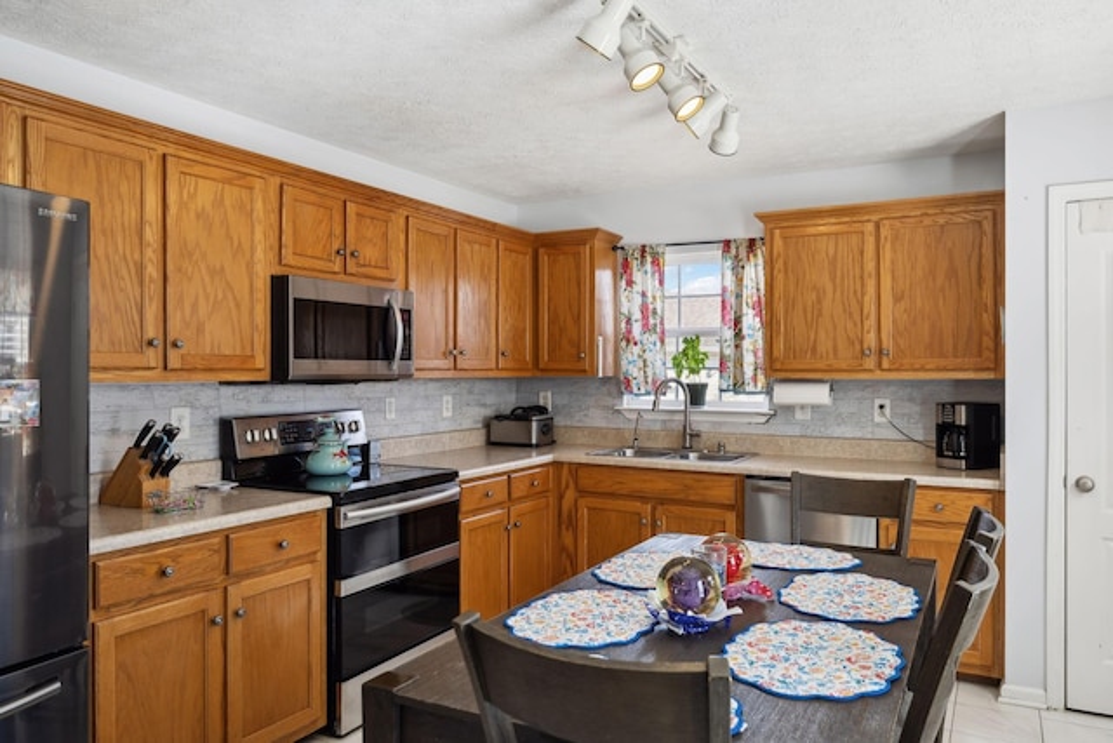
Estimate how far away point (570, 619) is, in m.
1.59
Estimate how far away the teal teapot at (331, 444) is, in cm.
317.0
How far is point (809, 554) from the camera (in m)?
2.15
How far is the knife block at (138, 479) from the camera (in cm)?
258.0
